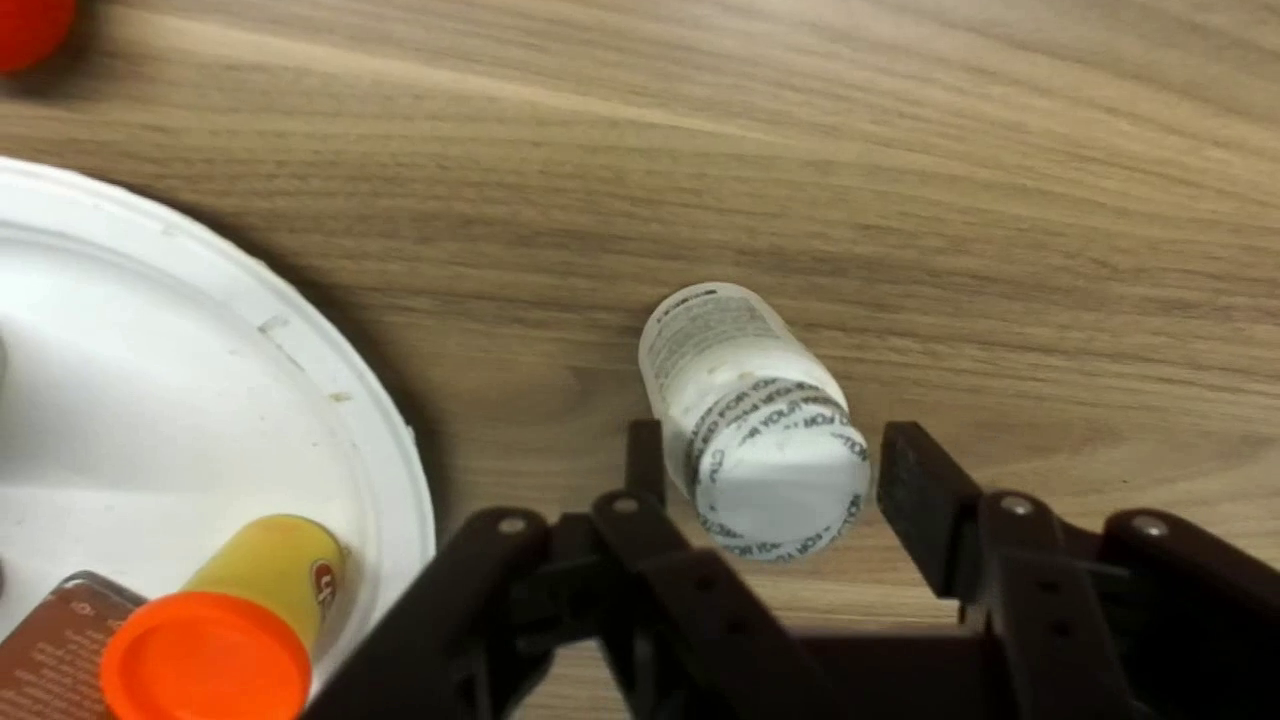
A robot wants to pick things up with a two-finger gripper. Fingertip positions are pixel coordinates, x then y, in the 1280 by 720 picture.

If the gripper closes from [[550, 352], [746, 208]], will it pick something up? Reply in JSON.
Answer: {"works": false, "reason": "misses"}

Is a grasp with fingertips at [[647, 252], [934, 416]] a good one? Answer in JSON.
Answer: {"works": false, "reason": "slips"}

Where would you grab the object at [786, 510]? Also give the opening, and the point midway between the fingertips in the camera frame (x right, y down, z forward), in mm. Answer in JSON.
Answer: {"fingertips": [[647, 476], [866, 353]], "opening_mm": 63, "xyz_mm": [28, 13, 185]}

